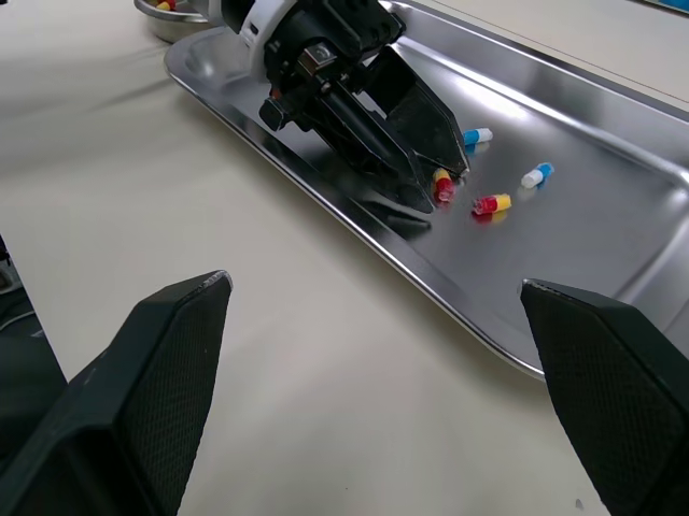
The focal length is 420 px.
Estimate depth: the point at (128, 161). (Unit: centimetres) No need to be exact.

22 cm.

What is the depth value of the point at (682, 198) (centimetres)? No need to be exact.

23 cm.

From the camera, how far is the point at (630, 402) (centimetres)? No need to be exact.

7 cm.

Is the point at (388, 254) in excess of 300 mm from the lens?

No.

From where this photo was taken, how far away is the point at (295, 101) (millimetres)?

193 mm.

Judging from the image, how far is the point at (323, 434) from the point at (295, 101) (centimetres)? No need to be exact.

14 cm.

